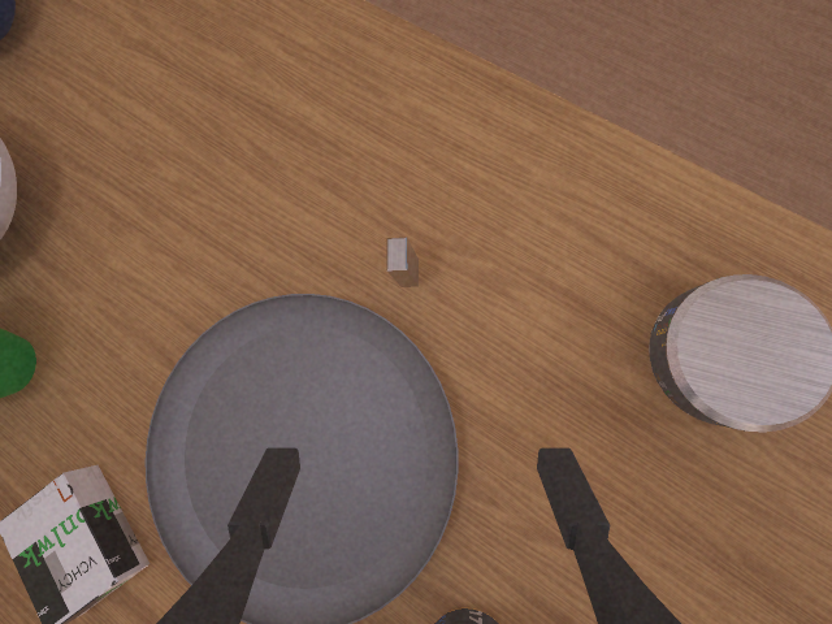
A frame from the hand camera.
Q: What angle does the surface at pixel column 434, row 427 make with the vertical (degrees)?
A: roughly 73°
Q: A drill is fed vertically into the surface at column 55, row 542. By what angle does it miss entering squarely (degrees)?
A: roughly 0°
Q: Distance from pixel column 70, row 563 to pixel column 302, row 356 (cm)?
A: roughly 19.1 cm
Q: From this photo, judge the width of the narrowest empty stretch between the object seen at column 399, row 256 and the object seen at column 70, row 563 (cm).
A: roughly 24.8 cm
